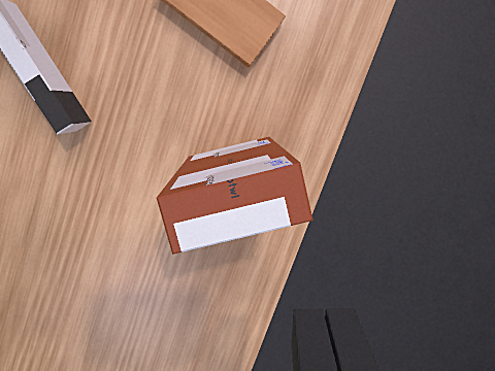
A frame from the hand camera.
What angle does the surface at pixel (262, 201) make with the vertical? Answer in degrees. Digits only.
90
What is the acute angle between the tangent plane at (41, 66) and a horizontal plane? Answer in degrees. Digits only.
89
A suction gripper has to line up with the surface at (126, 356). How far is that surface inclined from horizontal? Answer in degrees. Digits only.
0
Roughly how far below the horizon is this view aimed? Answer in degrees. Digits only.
79
